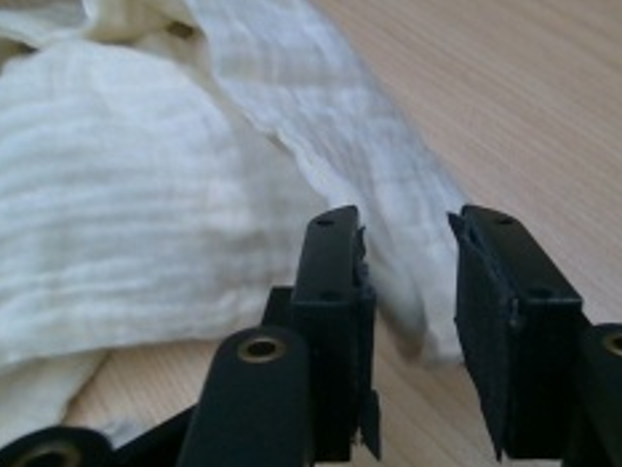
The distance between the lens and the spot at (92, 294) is 14.2 cm.
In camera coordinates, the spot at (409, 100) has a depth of 20.2 cm.
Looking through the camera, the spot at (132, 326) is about 15.2 cm away.
